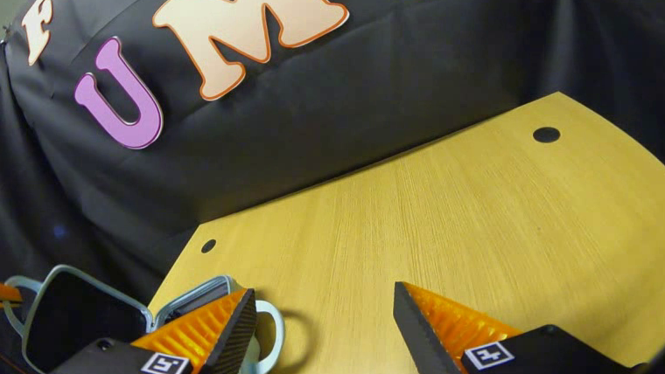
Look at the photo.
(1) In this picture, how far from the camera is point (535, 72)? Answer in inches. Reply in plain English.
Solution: The distance from the camera to point (535, 72) is 18.7 in.
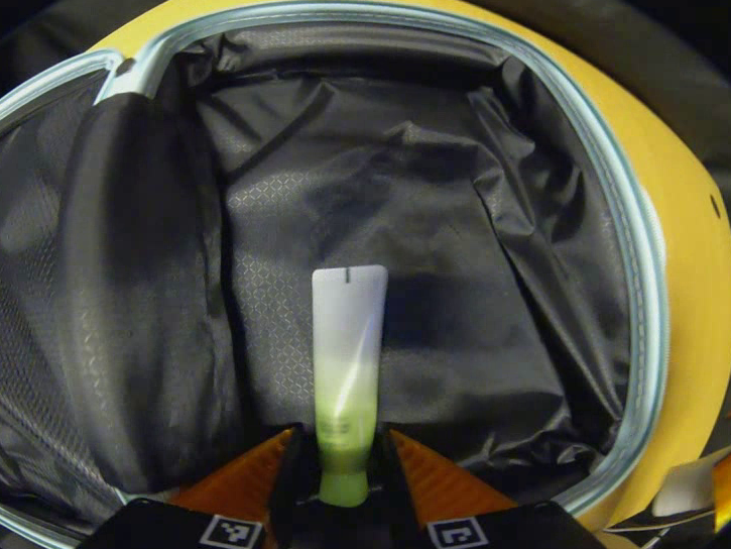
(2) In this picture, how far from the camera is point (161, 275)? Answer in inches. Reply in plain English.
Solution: The distance from the camera to point (161, 275) is 3.7 in.
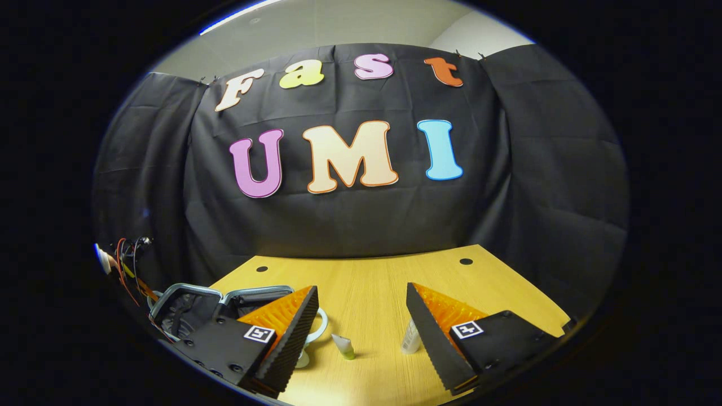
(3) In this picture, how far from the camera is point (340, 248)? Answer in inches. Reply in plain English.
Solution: The distance from the camera to point (340, 248) is 29.3 in.
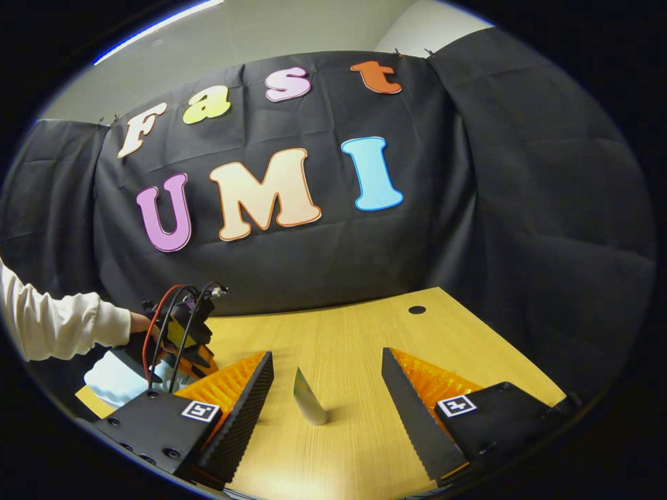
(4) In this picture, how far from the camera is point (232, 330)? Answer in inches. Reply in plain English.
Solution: The distance from the camera to point (232, 330) is 26.0 in.
